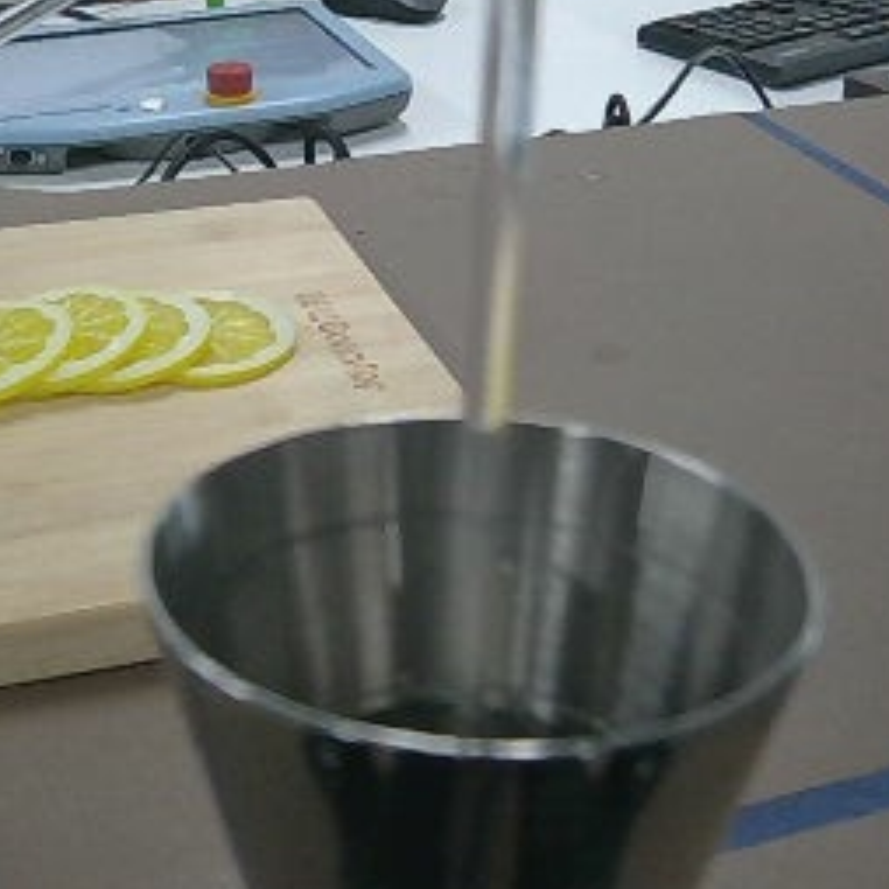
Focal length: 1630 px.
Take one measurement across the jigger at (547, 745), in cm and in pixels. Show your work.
Physical size ~ 3.7 cm
Opposite edges: (197, 745), (761, 745)
Size in pixels = 761 - 197 = 564 px
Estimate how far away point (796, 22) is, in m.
1.211
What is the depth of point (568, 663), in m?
0.137
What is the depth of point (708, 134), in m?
0.726
